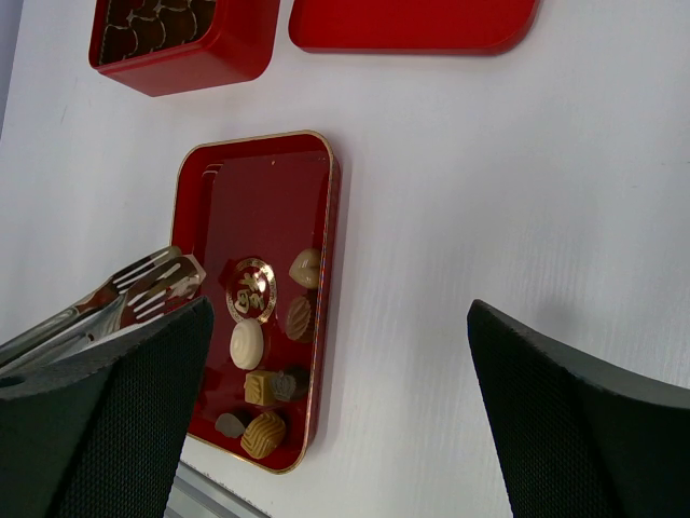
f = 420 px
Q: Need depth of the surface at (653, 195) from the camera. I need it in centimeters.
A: Around 20.3 centimeters
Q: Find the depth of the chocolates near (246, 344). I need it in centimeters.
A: Around 31.9 centimeters
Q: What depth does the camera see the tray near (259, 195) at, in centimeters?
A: Around 34.0 centimeters
